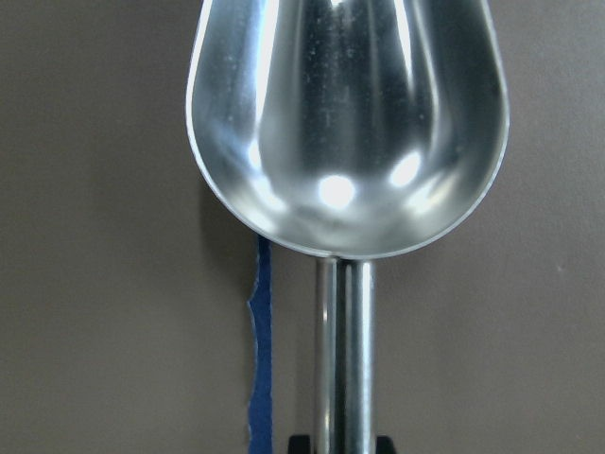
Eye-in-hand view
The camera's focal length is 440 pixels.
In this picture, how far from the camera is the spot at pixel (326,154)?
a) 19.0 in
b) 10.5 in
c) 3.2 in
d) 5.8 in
d) 5.8 in
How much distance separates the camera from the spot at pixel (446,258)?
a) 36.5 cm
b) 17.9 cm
b) 17.9 cm
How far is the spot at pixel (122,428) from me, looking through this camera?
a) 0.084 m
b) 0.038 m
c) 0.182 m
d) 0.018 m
c) 0.182 m
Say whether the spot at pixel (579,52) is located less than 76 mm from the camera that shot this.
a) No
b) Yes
a) No
